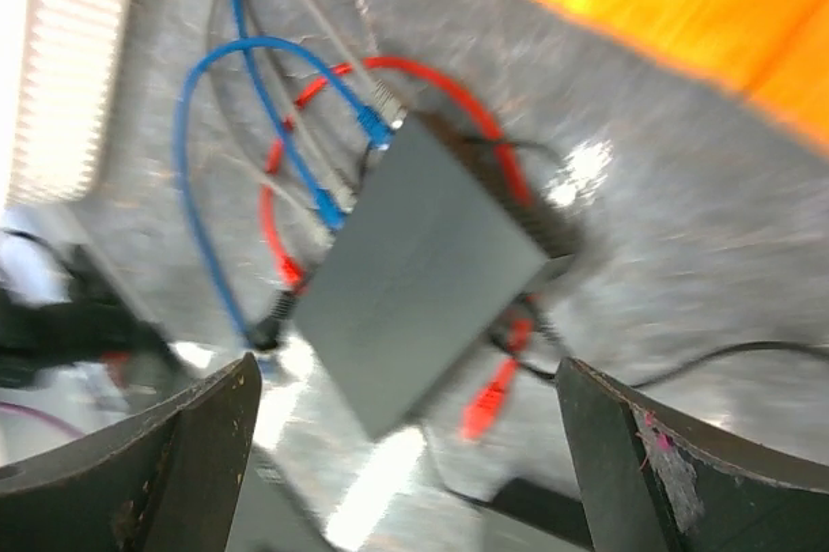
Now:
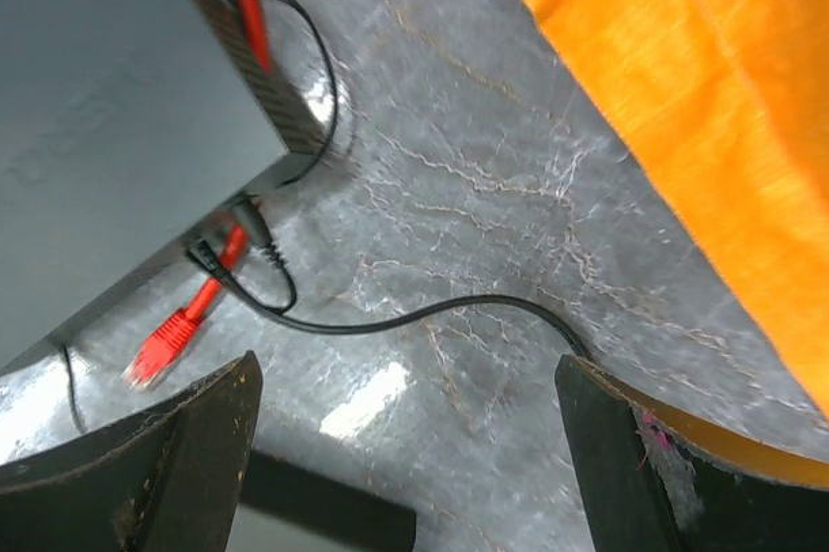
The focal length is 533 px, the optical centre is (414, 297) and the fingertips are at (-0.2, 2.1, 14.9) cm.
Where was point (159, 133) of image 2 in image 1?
[459, 264]
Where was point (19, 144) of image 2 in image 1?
[380, 288]
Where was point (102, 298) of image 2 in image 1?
[436, 382]
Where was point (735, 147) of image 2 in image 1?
out of view
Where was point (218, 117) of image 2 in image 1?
[495, 245]
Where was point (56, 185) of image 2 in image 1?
[403, 310]
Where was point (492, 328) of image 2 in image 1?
[768, 372]
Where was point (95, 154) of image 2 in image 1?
[423, 285]
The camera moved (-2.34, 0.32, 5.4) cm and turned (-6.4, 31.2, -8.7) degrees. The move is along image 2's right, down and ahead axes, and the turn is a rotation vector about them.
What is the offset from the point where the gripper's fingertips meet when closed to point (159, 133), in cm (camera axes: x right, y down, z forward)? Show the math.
Match in image 1: (459, 264)
Lens distortion: small
Corrected for the turn = (459, 264) rotated by (6.4, -31.2, 8.7) degrees = (160, 179)
Parallax in y = 179 − 133 = 46 px
Pixels from centre = 179 − 297 = -118 px
Depth = (focal length × move down − pixels from centre × move ahead) / parallax = (533 × 0.32 − (-118) × 5.4) / 46 = (170.56 − (-637.2)) / 46 = 807.76 / 46 = 17.6 cm
Right of the camera = (x − centre x) × depth / focal length = (159 − 414) × 17.6 / 533 = -8.4 cm
Down from the camera = (y − centre y) × depth / focal length = (133 − 297) × 17.6 / 533 = -5.4 cm
Offset = (right, down, depth) − fingertips = (-8.4, -5.4, 17.6) − (-0.2, 2.1, 14.9) = (-8.2, -7.5, 2.7) cm
Between the fingers? no
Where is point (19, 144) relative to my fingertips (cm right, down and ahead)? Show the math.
Match in image 1: (380, 288)
Lens distortion: small
Corrected for the turn = (380, 288) rotated by (6.4, -31.2, 8.7) degrees = (49, 186)
Parallax in y = 186 − 144 = 42 px
Pixels from centre = 186 − 297 = -111 px
Depth = (focal length × move down − pixels from centre × move ahead) / parallax = (533 × 0.32 − (-111) × 5.4) / 42 = (170.56 − (-599.4)) / 42 = 769.96 / 42 = 18.3 cm
Right of the camera ≈ -13.8 cm
Down from the camera ≈ -5.3 cm
Offset = (right, down, depth) − fingertips = (-13.8, -5.3, 18.3) − (-0.2, 2.1, 14.9) = (-13.6, -7.4, 3.4) cm
Between the fingers? no
